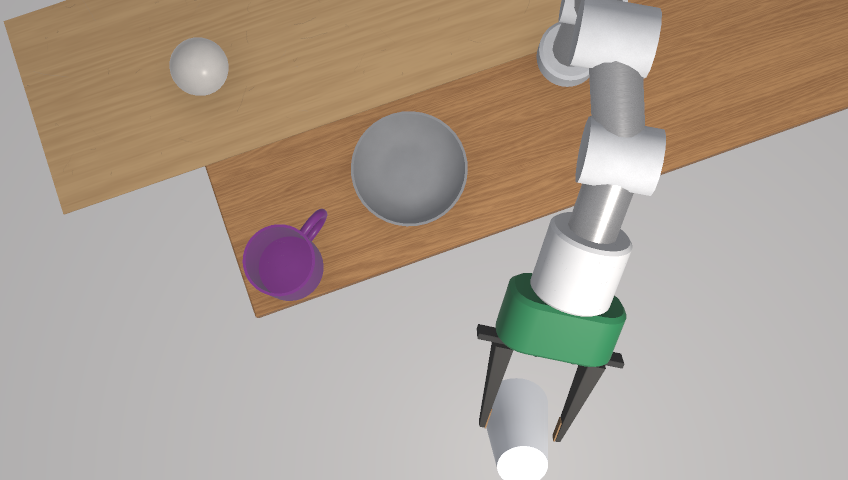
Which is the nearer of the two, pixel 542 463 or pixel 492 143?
pixel 542 463

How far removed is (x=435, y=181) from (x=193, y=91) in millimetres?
297

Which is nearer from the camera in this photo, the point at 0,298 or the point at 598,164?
the point at 598,164

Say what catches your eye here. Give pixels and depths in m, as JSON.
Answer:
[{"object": "cup", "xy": [519, 430], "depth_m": 0.877}, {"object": "ball", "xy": [199, 66], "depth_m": 1.087}]

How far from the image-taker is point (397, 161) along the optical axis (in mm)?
1137

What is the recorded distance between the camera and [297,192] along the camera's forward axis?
113.7cm

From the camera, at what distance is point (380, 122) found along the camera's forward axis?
111.3cm

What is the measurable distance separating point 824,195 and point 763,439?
453 mm

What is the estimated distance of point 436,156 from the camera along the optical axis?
1137 mm

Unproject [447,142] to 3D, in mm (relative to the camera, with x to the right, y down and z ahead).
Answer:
(27, -114, 1125)

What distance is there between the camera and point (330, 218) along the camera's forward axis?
3.719ft

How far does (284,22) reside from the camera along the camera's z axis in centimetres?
116.0

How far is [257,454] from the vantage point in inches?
66.71

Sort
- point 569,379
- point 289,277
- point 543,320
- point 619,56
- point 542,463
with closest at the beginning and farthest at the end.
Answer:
point 619,56, point 543,320, point 542,463, point 289,277, point 569,379

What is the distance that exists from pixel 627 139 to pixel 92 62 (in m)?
0.698

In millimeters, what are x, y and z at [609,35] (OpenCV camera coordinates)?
(141, -155, 732)

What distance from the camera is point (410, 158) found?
113.8 centimetres

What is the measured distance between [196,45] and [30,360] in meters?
0.879
